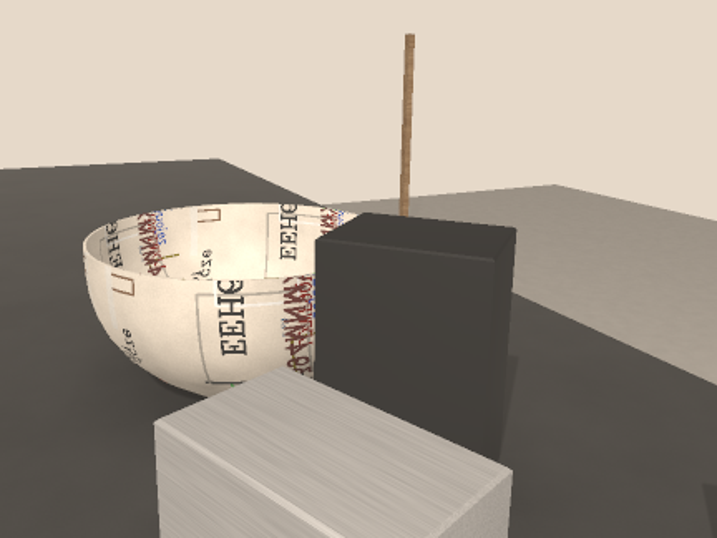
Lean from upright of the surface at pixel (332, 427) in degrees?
90
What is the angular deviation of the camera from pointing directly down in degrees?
73
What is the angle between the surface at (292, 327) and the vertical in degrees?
11
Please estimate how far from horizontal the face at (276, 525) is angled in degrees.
90
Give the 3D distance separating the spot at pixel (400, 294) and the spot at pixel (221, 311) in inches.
3.1
